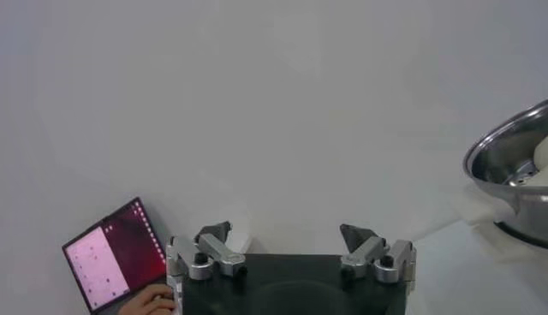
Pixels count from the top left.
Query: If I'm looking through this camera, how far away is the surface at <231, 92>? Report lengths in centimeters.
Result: ~70.5 cm
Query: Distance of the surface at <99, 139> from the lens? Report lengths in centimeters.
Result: ~80.4 cm
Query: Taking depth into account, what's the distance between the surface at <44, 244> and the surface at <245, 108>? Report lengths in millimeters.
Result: ~826 mm
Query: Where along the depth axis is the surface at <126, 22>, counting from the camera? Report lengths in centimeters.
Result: ~71.9 cm
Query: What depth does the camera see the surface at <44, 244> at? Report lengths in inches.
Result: ~36.1 in
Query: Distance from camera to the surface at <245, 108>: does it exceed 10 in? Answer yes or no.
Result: yes
